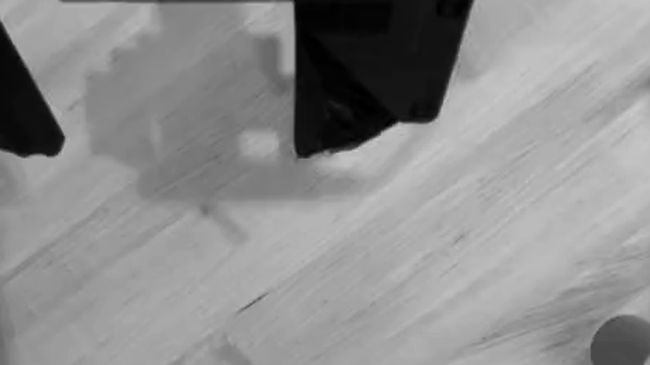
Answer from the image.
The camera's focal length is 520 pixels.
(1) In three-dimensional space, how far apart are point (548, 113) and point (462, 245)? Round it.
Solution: approximately 13 centimetres
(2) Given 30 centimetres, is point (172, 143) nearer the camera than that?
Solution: no
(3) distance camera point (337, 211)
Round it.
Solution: approximately 42 centimetres
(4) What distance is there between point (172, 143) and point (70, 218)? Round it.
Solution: approximately 10 centimetres
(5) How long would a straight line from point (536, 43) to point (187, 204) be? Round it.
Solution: approximately 30 centimetres
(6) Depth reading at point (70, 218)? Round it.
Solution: approximately 40 centimetres
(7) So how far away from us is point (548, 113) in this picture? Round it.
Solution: approximately 42 centimetres
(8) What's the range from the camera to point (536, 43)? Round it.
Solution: approximately 42 centimetres
